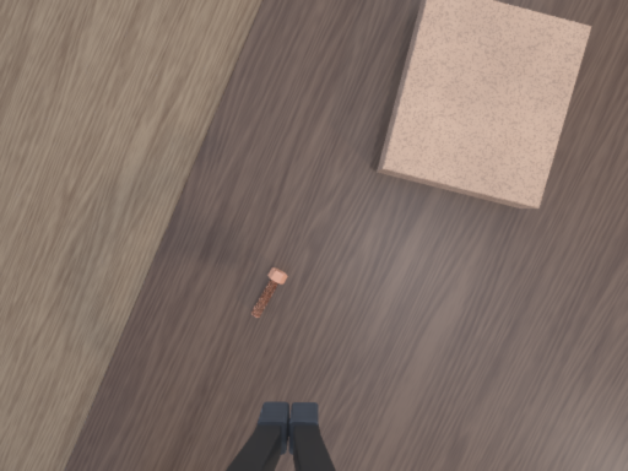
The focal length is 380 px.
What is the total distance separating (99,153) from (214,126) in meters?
1.014

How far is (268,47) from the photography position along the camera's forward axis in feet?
1.230

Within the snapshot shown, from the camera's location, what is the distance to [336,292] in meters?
0.391

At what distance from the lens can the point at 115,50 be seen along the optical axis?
1180 millimetres

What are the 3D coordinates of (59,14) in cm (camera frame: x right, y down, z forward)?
(-78.5, -68.3, 117.2)

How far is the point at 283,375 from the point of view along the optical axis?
0.397 m

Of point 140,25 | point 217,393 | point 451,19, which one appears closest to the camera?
point 451,19

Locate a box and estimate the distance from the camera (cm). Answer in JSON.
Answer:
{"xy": [483, 99], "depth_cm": 34.7}

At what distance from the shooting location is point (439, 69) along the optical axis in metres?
0.345

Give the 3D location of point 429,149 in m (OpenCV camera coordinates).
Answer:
(0.107, -0.080, 0.350)

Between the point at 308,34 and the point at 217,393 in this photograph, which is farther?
the point at 217,393

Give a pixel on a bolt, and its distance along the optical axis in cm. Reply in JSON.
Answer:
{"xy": [269, 290], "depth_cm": 37.9}

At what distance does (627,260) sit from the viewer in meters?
0.389

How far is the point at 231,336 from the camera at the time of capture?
1.294 feet

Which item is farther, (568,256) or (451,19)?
(568,256)

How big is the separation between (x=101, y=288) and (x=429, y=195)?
3.894 ft

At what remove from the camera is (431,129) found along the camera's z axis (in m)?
0.348

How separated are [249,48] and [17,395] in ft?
4.770
